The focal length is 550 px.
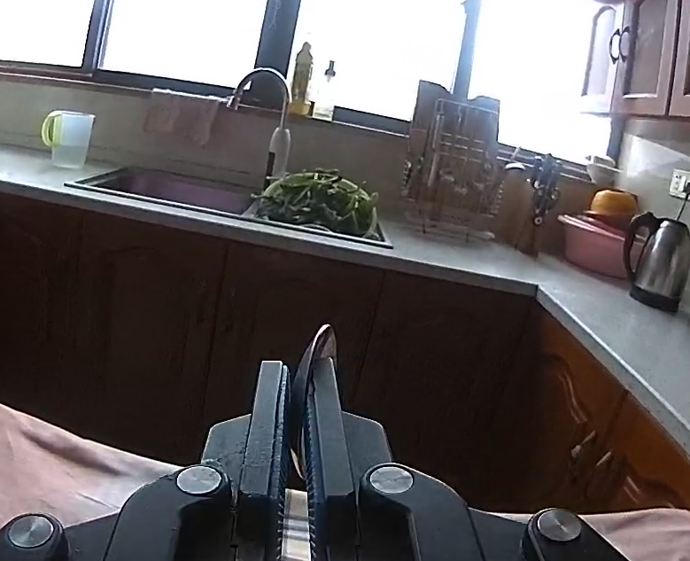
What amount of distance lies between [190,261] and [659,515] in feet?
3.33

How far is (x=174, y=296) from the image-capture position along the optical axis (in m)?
1.19

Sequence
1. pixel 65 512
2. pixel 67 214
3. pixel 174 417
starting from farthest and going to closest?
pixel 174 417 → pixel 67 214 → pixel 65 512

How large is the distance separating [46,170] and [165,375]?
25.25 inches

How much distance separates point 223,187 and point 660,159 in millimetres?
1415

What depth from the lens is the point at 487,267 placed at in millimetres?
1269

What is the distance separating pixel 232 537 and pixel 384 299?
113.8 cm

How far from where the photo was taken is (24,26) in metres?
1.67

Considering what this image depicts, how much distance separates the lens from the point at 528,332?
3.914 feet

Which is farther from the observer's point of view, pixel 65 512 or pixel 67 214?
pixel 67 214

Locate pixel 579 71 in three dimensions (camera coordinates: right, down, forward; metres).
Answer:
(0.801, -0.675, 1.616)

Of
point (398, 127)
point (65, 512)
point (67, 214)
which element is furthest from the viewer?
point (398, 127)

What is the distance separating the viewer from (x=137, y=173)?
5.070ft

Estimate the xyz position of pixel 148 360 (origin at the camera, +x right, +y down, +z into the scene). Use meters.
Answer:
(-0.465, 0.196, 1.239)

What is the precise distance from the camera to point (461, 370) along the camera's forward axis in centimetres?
125.5

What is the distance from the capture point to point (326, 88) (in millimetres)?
1661

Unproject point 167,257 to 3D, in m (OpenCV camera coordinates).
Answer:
(-0.391, -0.048, 1.168)

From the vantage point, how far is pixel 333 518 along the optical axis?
0.07 meters

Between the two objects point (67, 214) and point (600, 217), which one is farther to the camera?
point (600, 217)

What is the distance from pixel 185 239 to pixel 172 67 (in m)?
0.93

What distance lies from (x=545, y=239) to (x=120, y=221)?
1.21 meters

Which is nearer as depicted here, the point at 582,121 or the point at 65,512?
the point at 65,512

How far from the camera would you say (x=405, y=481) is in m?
0.08
